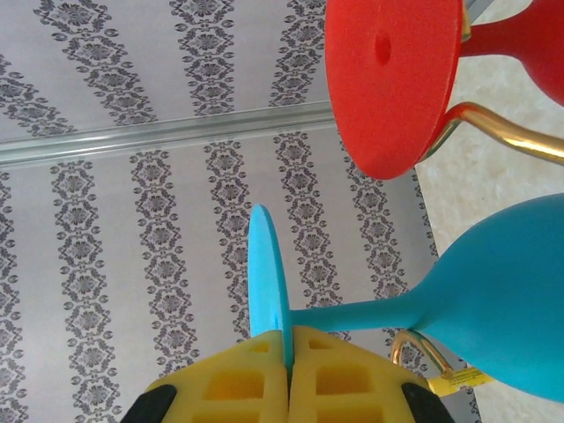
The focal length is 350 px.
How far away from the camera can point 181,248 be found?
0.620 meters

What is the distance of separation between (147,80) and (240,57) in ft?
0.453

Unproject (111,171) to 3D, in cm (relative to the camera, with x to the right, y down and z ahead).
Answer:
(-30.9, -7.9, 62.4)

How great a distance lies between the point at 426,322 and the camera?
11.4 cm

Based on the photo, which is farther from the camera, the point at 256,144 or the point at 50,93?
the point at 256,144

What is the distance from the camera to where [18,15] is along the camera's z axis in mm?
353

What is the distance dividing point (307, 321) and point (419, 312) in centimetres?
3.8

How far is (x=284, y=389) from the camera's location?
0.063 metres

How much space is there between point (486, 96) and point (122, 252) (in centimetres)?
60.7

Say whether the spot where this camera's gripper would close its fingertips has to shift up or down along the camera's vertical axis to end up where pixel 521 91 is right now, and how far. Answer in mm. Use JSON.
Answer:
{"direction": "up", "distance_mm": 177}

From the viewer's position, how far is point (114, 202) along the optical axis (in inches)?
24.23

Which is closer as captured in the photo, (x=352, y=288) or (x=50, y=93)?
(x=50, y=93)

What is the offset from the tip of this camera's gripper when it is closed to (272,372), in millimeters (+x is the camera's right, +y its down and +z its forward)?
(-2, -4, -25)

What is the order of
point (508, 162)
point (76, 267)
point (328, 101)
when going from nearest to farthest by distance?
point (508, 162) → point (76, 267) → point (328, 101)

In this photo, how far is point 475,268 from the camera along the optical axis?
11.5cm

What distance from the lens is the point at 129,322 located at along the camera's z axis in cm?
58.6

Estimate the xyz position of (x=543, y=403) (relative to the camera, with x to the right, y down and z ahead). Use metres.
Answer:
(0.333, 0.240, 0.438)

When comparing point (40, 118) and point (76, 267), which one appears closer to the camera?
point (40, 118)

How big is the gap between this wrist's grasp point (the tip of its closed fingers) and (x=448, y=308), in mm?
57

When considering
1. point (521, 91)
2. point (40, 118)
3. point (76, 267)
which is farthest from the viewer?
point (76, 267)

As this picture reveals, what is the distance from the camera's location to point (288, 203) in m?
0.663

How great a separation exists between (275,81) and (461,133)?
0.298m

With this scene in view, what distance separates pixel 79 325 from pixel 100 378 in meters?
0.093

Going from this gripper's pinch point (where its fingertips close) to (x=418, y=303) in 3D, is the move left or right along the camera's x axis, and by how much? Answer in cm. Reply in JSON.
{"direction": "right", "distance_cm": 4.5}

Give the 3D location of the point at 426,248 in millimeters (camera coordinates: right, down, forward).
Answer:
(286, 67, 686)

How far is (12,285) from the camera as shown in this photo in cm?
56.8
